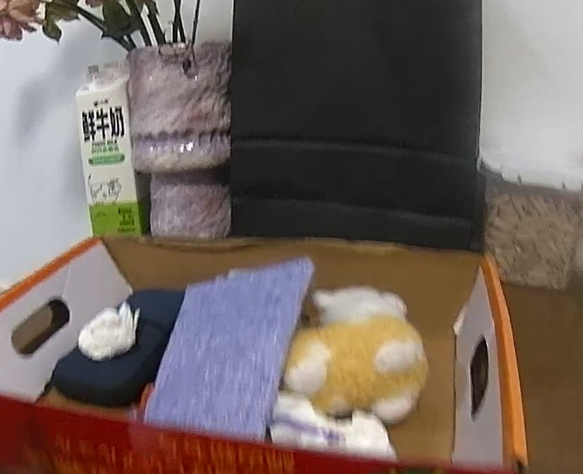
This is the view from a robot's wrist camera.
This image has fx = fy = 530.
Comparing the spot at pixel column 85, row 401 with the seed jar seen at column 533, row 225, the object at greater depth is the seed jar seen at column 533, row 225.
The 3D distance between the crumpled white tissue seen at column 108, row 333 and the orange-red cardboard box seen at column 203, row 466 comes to 6.1 inches.
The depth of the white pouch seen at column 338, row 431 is 10.1 inches.
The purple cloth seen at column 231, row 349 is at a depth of 11.4 inches.
